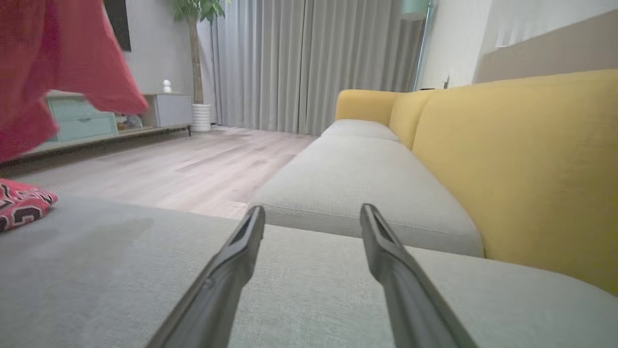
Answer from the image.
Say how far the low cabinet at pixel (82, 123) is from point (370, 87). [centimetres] roughly 313 centimeters
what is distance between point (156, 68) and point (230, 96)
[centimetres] roughly 118 centimeters
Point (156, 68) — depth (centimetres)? roughly 262 centimeters
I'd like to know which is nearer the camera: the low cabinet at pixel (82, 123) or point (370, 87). the low cabinet at pixel (82, 123)
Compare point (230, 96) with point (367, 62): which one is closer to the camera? point (367, 62)
